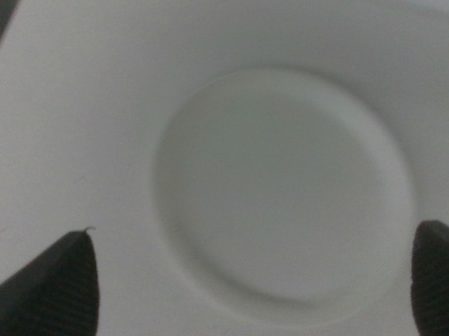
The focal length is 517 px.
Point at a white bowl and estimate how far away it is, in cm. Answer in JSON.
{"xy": [281, 193], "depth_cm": 39.2}
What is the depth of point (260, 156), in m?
0.402
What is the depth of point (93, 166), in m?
0.376
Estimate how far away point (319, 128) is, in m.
0.424
